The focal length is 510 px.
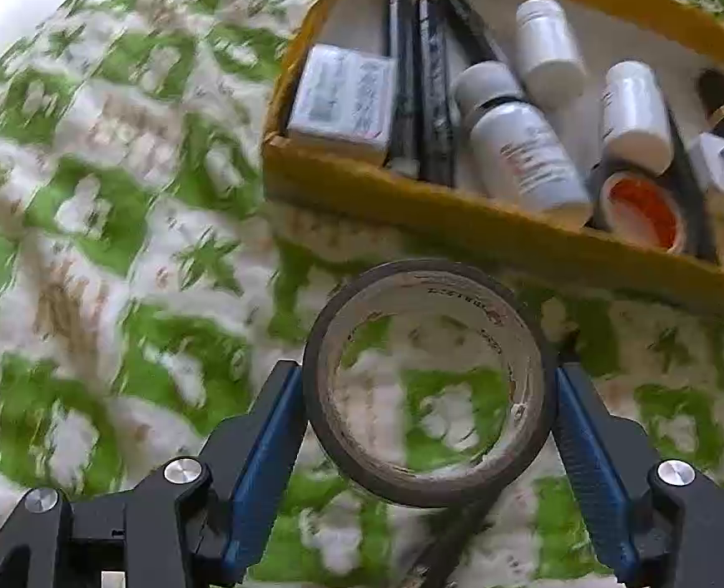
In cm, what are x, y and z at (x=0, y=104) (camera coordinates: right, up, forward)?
(-16.0, 7.4, 16.9)

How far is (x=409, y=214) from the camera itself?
0.174m

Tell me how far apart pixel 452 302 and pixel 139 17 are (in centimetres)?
19.8

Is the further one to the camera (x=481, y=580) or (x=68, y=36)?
(x=68, y=36)

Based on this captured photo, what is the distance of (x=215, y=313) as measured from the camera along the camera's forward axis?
0.517 feet

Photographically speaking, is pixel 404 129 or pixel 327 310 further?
pixel 404 129

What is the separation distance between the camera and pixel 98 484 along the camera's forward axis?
0.125 metres

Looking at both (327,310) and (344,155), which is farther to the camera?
(344,155)

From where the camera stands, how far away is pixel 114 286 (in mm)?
146

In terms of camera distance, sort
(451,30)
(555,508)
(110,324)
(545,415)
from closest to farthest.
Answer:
(545,415), (110,324), (555,508), (451,30)

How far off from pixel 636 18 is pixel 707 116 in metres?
0.079

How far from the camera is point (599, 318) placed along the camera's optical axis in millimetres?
191

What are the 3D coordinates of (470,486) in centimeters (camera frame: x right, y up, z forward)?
(2.1, -3.9, 9.6)

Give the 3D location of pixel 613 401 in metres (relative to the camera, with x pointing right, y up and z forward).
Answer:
(0.093, -0.043, 0.174)

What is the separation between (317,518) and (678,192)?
21.8 centimetres

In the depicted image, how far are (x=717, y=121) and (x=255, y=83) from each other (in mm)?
271

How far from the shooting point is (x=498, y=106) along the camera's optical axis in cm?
19.0

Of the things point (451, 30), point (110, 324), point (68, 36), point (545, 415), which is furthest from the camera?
point (451, 30)

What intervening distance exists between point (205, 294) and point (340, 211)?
0.057 m

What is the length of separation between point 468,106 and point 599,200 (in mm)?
69

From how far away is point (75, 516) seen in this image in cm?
7.2

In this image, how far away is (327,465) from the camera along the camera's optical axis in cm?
15.1

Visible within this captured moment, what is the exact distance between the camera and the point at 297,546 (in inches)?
5.40
